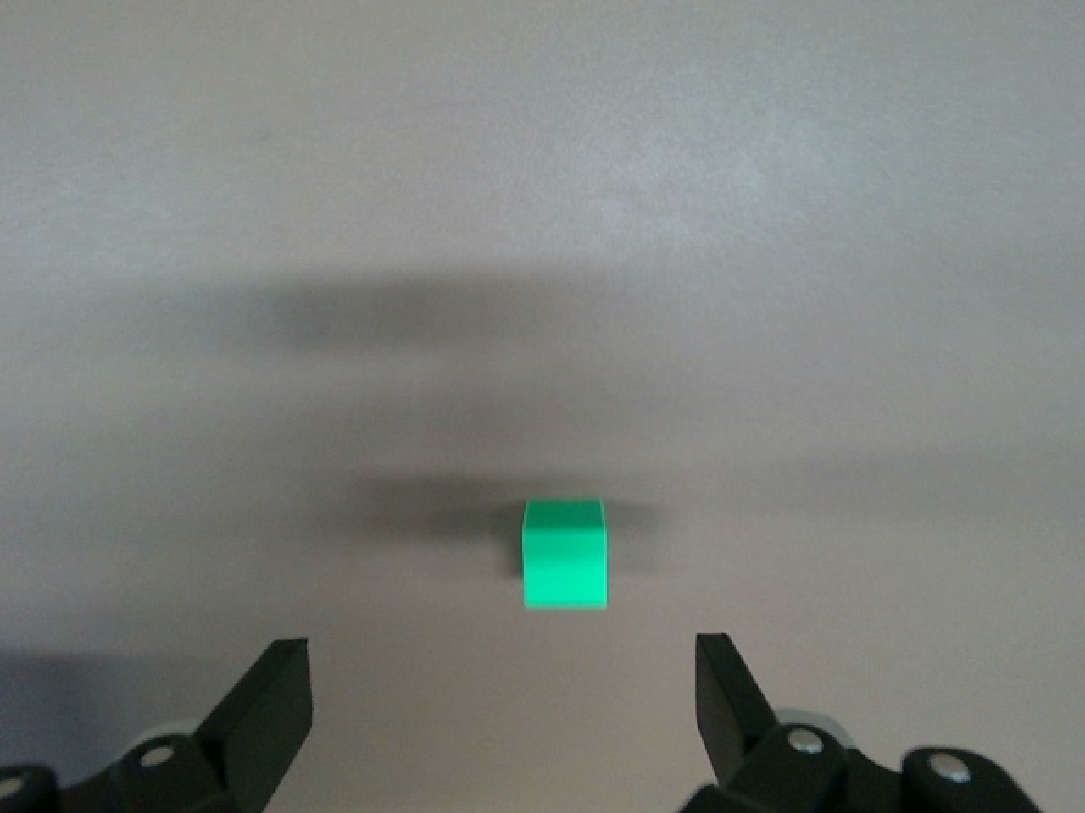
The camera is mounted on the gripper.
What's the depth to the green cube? Approximately 10 in.
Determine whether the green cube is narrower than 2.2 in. Yes.
